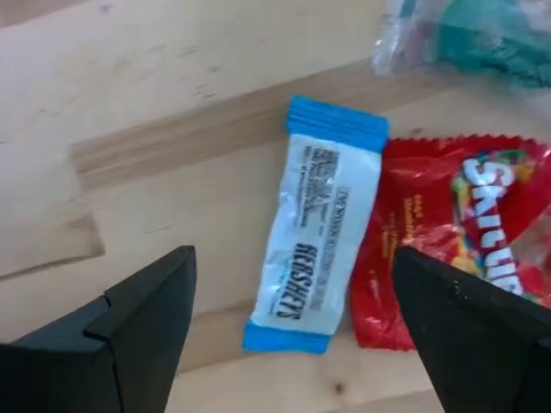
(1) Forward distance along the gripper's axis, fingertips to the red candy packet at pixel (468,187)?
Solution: 0.022 meters
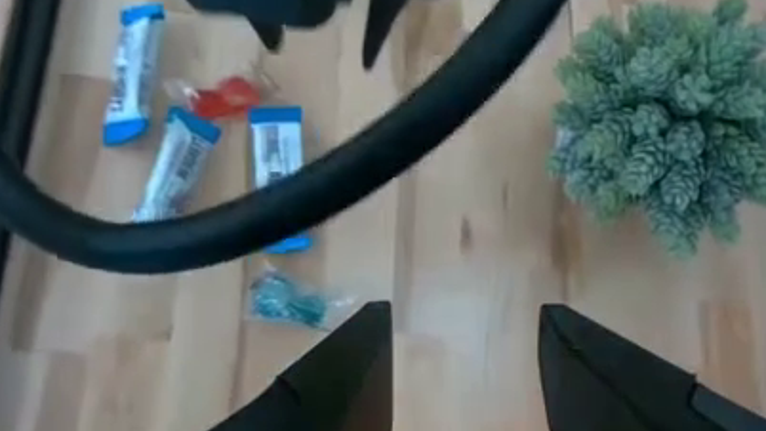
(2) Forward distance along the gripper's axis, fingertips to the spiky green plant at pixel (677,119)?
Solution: 0.240 meters
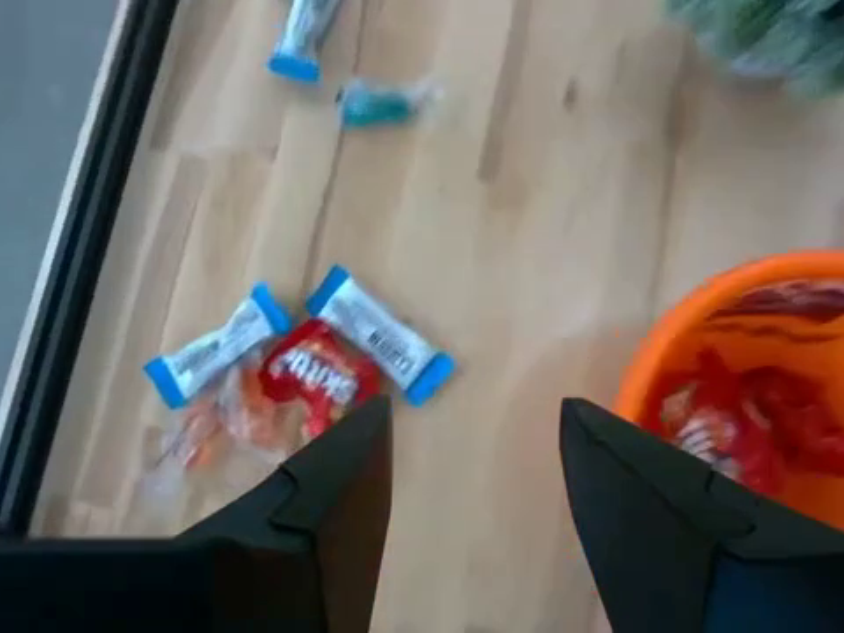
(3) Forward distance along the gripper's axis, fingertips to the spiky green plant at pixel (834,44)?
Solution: 0.194 meters
